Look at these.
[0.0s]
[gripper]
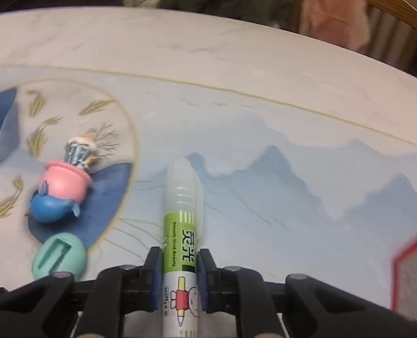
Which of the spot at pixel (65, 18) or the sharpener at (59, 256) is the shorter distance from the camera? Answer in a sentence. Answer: Of the spot at pixel (65, 18) and the sharpener at (59, 256), the shallower in depth is the sharpener at (59, 256).
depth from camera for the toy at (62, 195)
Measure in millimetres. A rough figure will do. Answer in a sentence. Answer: The scene depth at the toy at (62, 195) is 179 mm.
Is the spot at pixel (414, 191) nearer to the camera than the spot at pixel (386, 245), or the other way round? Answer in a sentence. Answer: The spot at pixel (386, 245) and the spot at pixel (414, 191) differ in depth, and the closer of them is the spot at pixel (386, 245).
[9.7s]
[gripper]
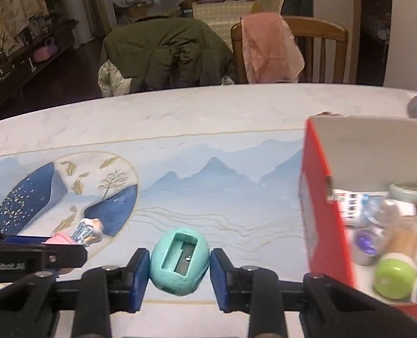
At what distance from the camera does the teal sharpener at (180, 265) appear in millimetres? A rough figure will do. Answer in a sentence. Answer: From the lens, the teal sharpener at (180, 265) is about 133 mm away.
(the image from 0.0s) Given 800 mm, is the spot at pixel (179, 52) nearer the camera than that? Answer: Yes
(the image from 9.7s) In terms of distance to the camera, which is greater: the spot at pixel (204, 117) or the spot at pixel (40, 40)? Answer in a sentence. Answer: Given the spot at pixel (204, 117) and the spot at pixel (40, 40), the farther one from the lens is the spot at pixel (40, 40).
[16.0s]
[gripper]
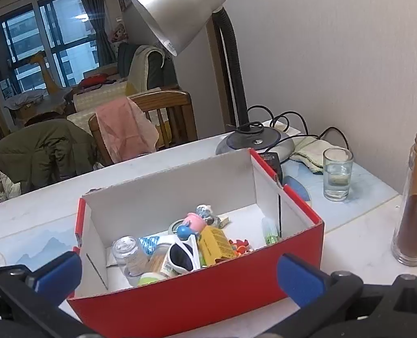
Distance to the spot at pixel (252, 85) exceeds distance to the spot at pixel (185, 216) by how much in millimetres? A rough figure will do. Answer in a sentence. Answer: The front-to-back separation from the spot at pixel (185, 216) back to the spot at pixel (252, 85) is 597 mm.
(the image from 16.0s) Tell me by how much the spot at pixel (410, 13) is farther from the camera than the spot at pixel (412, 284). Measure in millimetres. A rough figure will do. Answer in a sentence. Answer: The distance from the camera to the spot at pixel (410, 13) exceeds that to the spot at pixel (412, 284) by 305 mm.
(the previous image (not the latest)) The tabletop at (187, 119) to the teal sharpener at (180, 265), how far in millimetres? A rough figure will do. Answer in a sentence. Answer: The distance of the tabletop at (187, 119) from the teal sharpener at (180, 265) is about 432 mm.
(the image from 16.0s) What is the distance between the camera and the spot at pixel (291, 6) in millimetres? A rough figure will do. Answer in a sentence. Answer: The spot at pixel (291, 6) is at a depth of 690 mm.
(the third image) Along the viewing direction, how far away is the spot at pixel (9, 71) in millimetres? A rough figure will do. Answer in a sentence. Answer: The z-distance from the camera to the spot at pixel (9, 71) is 4043 mm.
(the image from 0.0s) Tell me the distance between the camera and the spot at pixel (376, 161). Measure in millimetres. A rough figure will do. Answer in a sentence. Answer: The spot at pixel (376, 161) is at a depth of 262 mm.
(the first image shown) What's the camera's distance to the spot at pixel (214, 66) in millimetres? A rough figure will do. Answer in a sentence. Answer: The distance between the camera and the spot at pixel (214, 66) comes out to 328 mm.
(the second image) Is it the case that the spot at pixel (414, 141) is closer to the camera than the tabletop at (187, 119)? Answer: Yes
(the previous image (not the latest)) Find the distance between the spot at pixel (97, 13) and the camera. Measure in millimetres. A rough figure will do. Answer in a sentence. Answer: From where the picture was taken, the spot at pixel (97, 13) is about 4204 mm away.
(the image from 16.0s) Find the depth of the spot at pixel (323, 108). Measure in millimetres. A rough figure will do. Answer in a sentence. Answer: The camera sees the spot at pixel (323, 108) at a depth of 737 mm.
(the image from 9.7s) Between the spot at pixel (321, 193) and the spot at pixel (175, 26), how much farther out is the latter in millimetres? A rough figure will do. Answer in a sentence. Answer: Seen from the camera, the spot at pixel (175, 26) lies further off than the spot at pixel (321, 193) by about 920 mm.
